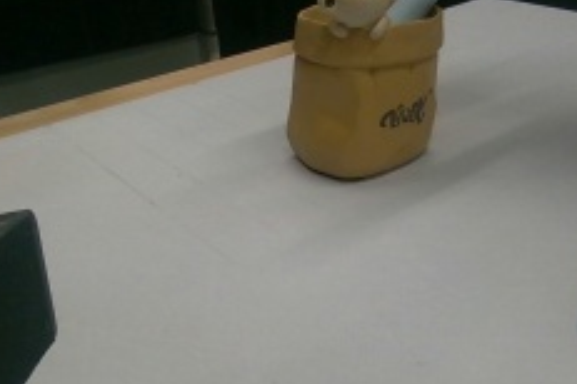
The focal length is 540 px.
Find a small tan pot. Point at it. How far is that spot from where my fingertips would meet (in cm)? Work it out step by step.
Where the fingertips would meet: at (314, 241), depth ≈ 10.8 cm
Small tan pot: at (365, 81), depth ≈ 26.1 cm
Ahead = object depth - fingertip depth = 26.1 - 10.8 = 15.3 cm
Right of the fingertips ≈ 3.1 cm
Down from the fingertips ≈ -8.5 cm
Total distance = √(ahead² + right² + down²) = √(15.3² + 3.1² + (-8.5)²) = 17.8 cm
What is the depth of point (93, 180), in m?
0.307
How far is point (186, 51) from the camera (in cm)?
179.0
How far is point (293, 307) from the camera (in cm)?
21.3
